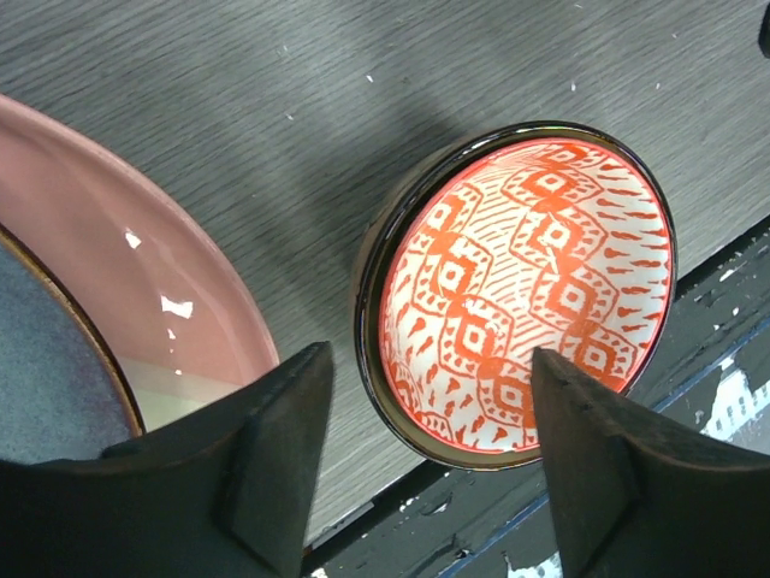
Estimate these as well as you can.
> Suppose you stand behind the camera facing the same way. Which shoulder, right or left, is the bowl at <519, 255> farther from?
left
> Suppose the bowl at <519, 255> and a cup placed at the exact middle of the image trade positions. Which way does the cup travel, left or right?
right
